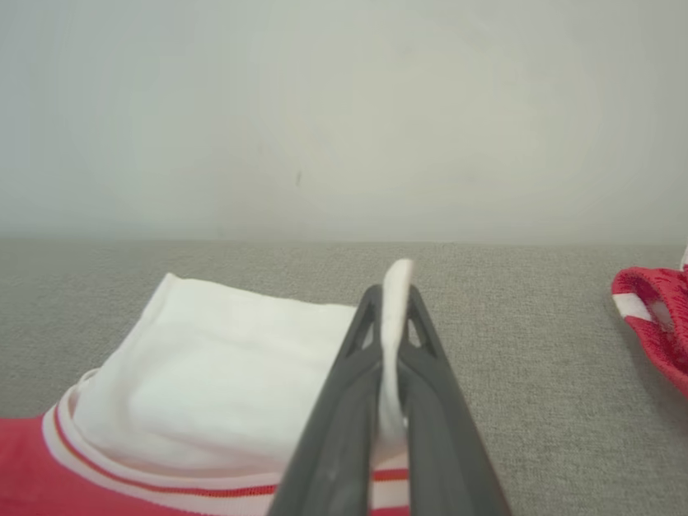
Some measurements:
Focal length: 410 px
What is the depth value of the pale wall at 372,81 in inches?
15.5 inches
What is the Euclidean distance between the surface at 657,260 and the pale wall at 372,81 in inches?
11.5 inches
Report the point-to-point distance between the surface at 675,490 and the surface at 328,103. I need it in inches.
15.8 inches
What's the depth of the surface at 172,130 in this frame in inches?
18.8 inches
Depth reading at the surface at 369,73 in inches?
15.4 inches
